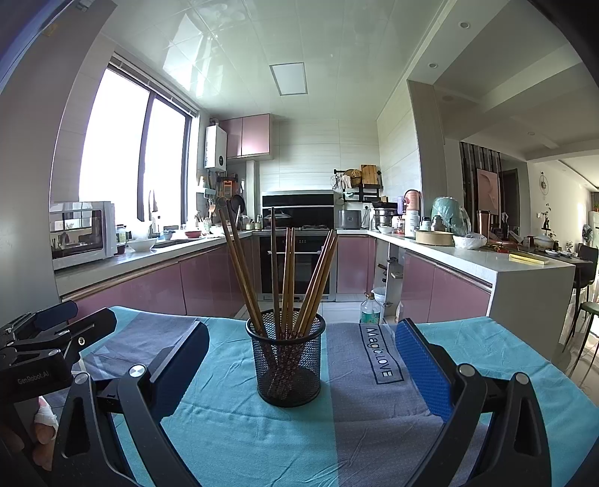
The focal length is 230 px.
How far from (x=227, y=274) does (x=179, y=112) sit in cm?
188.7

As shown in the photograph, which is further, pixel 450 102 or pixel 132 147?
pixel 450 102

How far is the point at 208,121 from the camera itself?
7.665 feet

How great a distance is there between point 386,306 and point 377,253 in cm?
58.4

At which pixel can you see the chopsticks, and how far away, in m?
(288,269), 0.312 m

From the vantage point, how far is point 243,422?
8.03 inches

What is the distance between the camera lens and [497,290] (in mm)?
480

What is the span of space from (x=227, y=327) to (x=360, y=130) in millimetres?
3133

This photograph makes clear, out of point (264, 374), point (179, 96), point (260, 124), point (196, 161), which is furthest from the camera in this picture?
point (260, 124)

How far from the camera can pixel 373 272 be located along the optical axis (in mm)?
2341

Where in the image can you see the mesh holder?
(285, 356)

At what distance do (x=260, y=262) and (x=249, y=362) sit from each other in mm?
2240

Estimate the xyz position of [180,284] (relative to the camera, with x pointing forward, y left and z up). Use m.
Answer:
(1.118, 0.657, -0.132)

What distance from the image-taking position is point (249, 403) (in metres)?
0.237

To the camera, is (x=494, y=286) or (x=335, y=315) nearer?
(x=494, y=286)

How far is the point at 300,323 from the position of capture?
0.272m

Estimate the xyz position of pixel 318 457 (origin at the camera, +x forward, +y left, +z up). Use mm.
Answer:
(159, -15, -188)

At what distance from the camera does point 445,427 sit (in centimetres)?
4.2

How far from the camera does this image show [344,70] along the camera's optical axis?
1531 mm
